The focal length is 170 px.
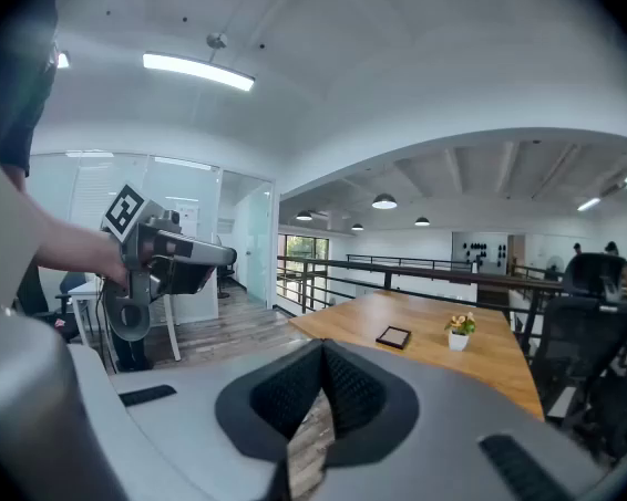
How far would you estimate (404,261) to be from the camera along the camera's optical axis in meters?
6.175

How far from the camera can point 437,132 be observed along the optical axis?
111.4 centimetres

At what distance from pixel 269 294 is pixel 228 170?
2215 mm

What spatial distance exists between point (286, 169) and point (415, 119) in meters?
2.327

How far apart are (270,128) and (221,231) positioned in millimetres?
2867

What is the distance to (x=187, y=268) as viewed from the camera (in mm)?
192

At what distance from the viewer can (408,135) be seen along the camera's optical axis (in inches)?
52.49

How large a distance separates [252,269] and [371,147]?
3042 millimetres

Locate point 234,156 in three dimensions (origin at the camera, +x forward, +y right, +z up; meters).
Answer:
(2.409, -1.293, 1.531)

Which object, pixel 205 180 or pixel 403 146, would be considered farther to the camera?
pixel 205 180

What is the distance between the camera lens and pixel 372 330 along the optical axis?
2.243ft

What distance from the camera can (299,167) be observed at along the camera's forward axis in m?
2.720

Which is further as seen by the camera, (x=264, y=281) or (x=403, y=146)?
(x=264, y=281)

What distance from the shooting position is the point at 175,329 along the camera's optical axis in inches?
71.87

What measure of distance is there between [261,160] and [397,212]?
5282 mm

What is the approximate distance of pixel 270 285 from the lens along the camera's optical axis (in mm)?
2963

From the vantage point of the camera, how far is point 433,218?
517.3 cm

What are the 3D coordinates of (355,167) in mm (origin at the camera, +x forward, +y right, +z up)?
(1913, 501, 1030)

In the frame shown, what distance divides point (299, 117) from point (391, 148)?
1.803 meters

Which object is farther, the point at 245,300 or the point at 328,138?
the point at 245,300

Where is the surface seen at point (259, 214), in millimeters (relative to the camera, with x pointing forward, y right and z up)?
(3213, -1063, 726)

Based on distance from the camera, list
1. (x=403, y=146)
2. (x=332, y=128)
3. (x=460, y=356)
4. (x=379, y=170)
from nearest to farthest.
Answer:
(x=460, y=356) < (x=403, y=146) < (x=332, y=128) < (x=379, y=170)

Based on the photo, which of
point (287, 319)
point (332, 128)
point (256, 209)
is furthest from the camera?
point (256, 209)
